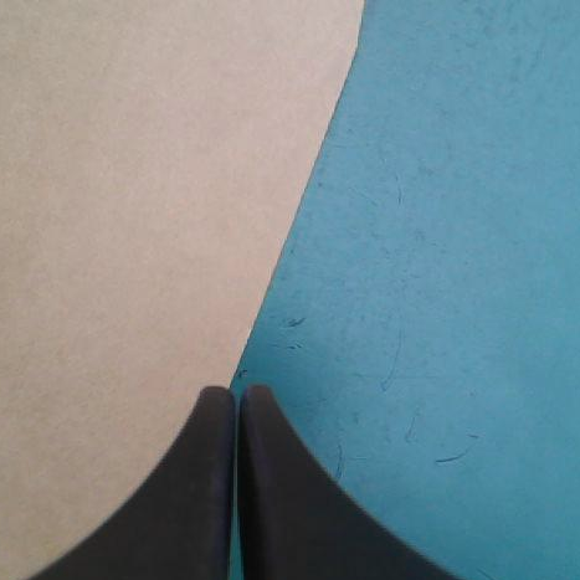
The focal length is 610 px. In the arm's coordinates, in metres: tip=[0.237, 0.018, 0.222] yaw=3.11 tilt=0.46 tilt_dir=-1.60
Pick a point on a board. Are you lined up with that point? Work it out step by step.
Board: pixel (54, 224)
Going straight down, the gripper lands at: (227, 376)
Error right in the picture ≈ -0.075 m
Error up in the picture ≈ 0.063 m
Picture right, in the arm's axes = (cos(yaw), sin(yaw)) = (cos(3.11), sin(3.11)) = (-1.000, 0.032)
Picture up, in the arm's axes = (-sin(yaw), cos(yaw)) = (-0.032, -1.000)
Move = error right × picture right + error up × picture up = -0.075 × (-1.000, 0.032) + 0.063 × (-0.032, -1.000) = (0.073, -0.065) m
Target = tip + move = (0.237, 0.018) + (0.073, -0.065) = (0.310, -0.047) m
Length of the move = √(0.073² + (-0.065)²) = 0.098 m
Lined up (within 0.02 m)? 0.098 ≥ 0.02, so no
